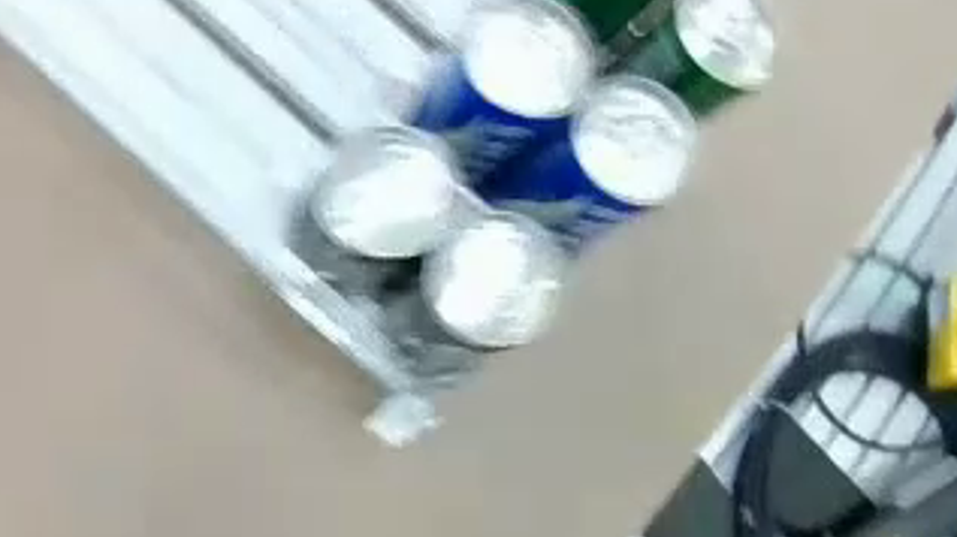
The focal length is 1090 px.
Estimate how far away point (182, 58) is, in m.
0.511
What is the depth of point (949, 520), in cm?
67.6
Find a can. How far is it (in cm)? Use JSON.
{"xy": [623, 158], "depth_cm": 39.6}
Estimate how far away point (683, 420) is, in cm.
54.5
